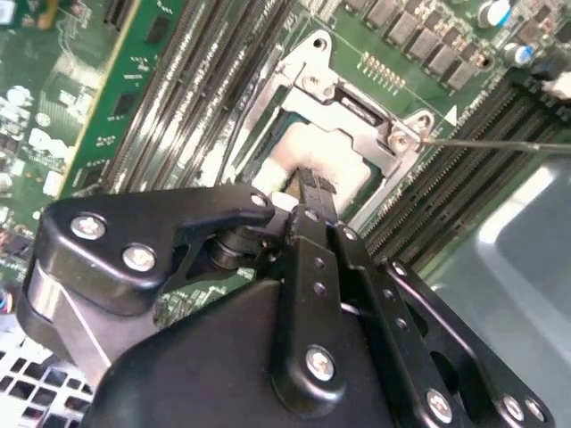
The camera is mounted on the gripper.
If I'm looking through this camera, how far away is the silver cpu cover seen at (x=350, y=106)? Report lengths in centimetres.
14.6
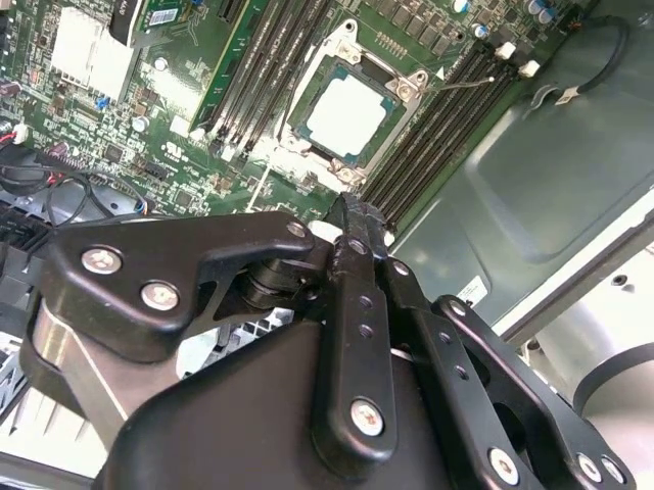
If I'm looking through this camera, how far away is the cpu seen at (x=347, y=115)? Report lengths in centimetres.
27.2
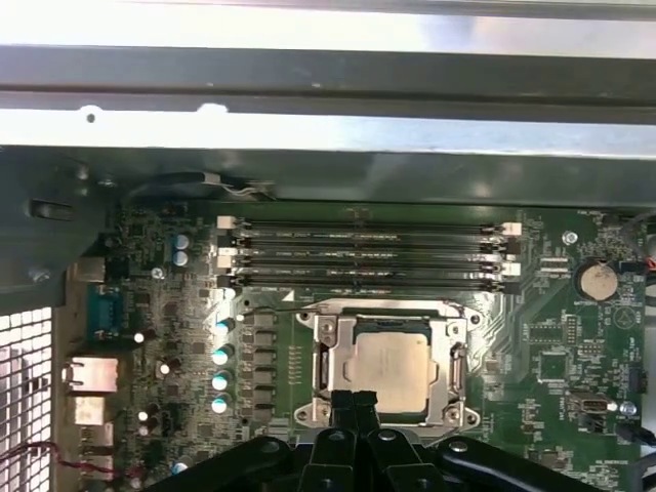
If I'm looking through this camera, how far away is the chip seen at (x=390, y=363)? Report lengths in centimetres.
21.7
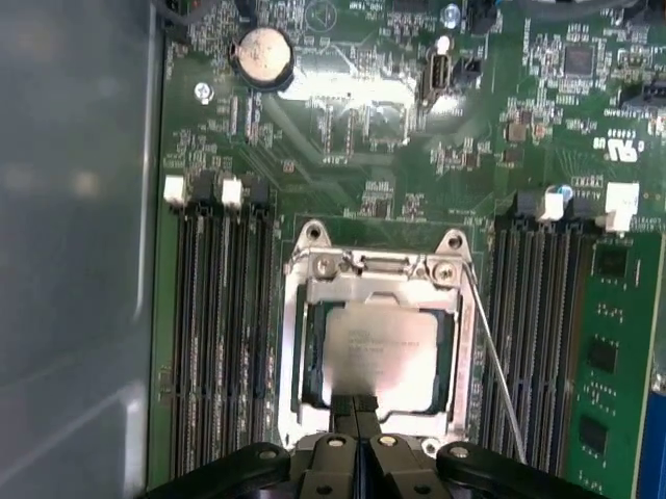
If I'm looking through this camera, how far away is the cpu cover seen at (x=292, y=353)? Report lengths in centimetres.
16.3
